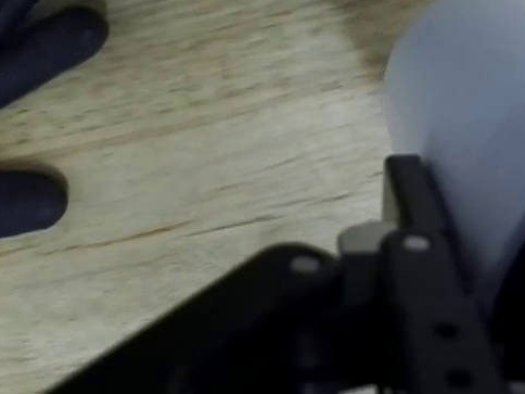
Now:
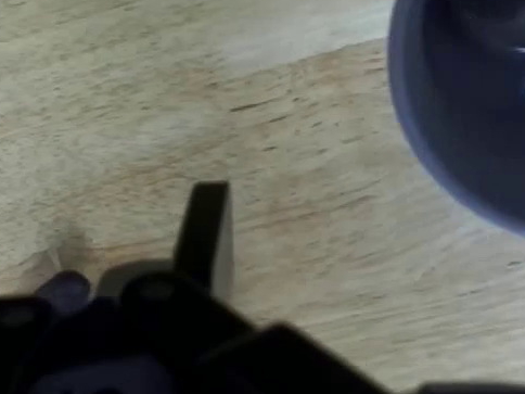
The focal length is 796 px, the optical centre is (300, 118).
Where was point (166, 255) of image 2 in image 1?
out of view
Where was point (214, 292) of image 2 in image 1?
on the gripper
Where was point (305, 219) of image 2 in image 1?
out of view
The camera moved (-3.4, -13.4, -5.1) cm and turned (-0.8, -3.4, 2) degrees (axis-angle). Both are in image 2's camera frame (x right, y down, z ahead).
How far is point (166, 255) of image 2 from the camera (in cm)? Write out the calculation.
Match in image 1: out of view, so can't triangulate
Depth ≈ 33.5 cm
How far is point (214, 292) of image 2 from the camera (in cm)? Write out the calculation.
Match in image 1: it moves with the camera, so can't triangulate
Depth ≈ 12.9 cm
